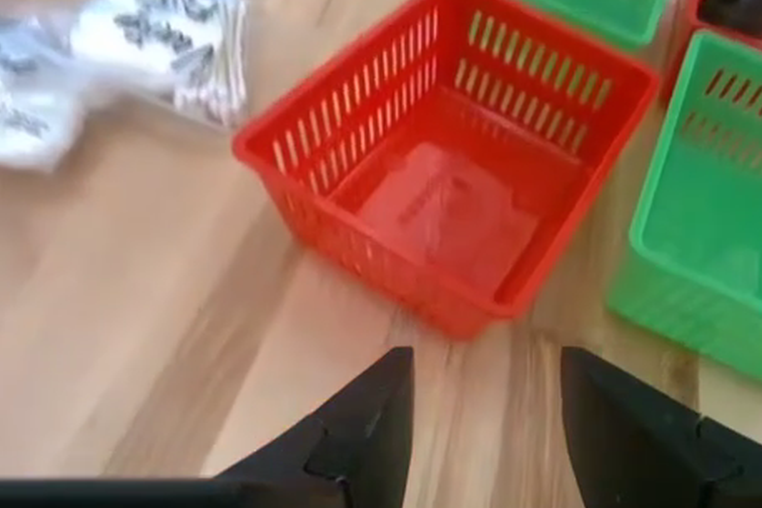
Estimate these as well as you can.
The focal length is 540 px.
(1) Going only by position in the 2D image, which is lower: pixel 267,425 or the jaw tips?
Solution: Pixel 267,425 is lower in the 2D image.
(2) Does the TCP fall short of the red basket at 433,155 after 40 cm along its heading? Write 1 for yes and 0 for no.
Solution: 0
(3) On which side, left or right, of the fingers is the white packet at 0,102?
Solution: Left for the white packet at 0,102.
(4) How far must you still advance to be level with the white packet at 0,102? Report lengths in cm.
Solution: Looks like 12 cm.
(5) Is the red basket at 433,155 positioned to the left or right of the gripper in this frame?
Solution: Easy: left.
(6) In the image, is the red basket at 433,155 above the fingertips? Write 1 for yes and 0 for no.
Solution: 1.
